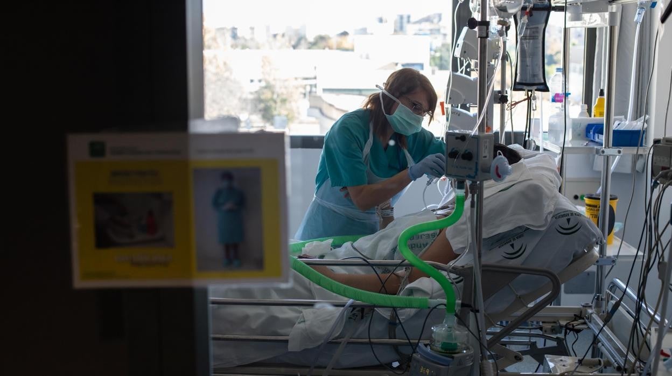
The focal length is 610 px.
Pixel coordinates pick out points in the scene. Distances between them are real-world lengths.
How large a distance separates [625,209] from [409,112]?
174cm

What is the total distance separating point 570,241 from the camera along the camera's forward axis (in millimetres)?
1911

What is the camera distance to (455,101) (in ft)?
8.18

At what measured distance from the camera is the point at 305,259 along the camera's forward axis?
188 centimetres

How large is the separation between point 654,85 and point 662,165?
5.60ft

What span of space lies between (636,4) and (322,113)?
1749 millimetres

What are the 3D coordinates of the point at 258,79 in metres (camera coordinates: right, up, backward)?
(-0.13, 0.18, -1.03)

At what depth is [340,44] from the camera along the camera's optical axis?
11.6 feet

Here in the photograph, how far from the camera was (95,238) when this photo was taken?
704mm

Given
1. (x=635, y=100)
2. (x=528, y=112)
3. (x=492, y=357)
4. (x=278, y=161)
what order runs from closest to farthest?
(x=278, y=161), (x=492, y=357), (x=528, y=112), (x=635, y=100)

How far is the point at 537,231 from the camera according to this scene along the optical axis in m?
1.94

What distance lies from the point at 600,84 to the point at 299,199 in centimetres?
313

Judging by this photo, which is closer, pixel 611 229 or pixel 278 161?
pixel 278 161

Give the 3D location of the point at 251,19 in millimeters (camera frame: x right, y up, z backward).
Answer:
(-237, 472, -1694)

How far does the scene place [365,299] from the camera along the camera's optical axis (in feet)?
5.55

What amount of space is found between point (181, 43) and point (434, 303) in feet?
4.01

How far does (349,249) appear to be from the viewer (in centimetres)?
224

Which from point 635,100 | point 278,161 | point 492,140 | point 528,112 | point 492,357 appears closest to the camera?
point 278,161

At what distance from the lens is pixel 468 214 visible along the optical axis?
1.93m

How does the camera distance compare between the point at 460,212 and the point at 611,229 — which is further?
the point at 611,229

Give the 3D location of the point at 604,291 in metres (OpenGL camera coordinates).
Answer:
(1.19, -0.46, -2.68)

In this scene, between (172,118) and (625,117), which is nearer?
(172,118)

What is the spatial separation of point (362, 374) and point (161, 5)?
137 centimetres
